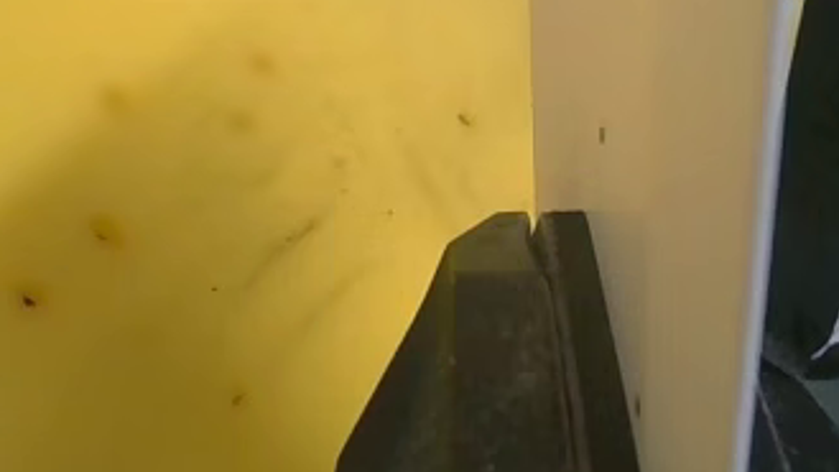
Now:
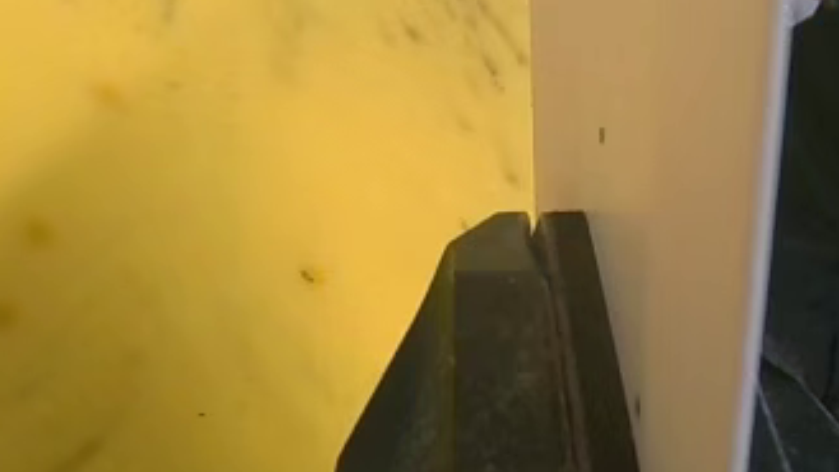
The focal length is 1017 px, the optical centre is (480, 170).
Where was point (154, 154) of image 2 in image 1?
[341, 10]
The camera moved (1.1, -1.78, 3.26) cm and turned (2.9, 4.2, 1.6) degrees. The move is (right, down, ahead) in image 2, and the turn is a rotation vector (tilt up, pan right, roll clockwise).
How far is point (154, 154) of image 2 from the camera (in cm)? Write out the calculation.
Same point in image 1: (341, 10)
Lens distortion: small
Without the rotation = (341, 10) rotated by (-2.9, -4.2, -1.6) degrees = (262, 66)
Parallax in x = 262 − 154 = 108 px
Pixels from centre = 262 − 480 = -218 px
Depth = (focal length × move right − pixels from centre × move ahead) / parallax = (1017 × 1.1 − (-218) × 3.26) / 108 = (1118.7 − (-710.68)) / 108 = 1829.38 / 108 = 16.9 cm
